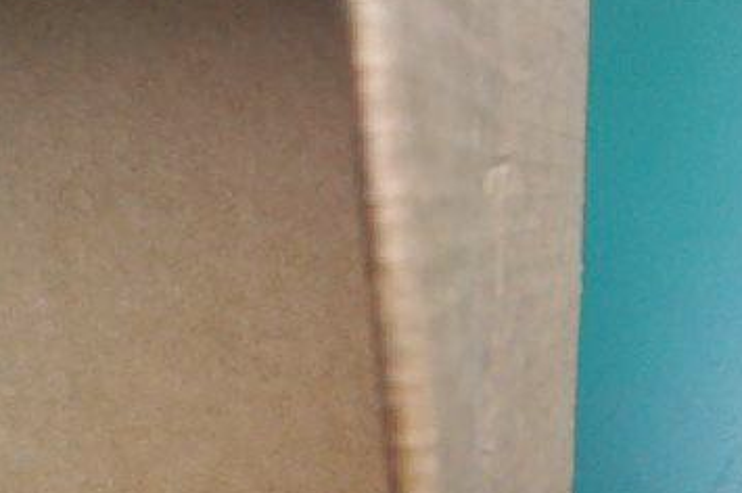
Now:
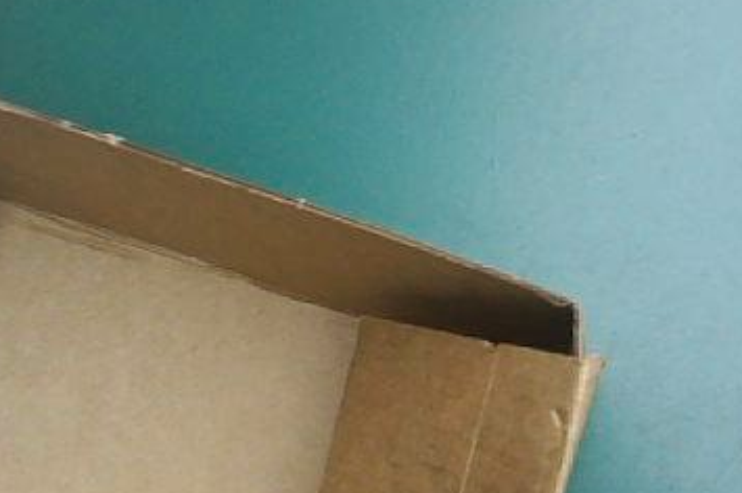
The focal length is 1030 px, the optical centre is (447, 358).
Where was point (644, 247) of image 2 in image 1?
out of view
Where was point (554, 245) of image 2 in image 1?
out of view
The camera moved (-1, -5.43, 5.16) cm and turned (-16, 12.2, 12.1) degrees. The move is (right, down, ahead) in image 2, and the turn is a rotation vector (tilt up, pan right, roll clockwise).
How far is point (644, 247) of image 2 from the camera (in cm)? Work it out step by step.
Match in image 1: out of view, so can't triangulate
Depth by eye ≈ 32.7 cm
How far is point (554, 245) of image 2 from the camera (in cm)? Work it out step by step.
Match in image 1: out of view, so can't triangulate
Depth by eye ≈ 33.1 cm
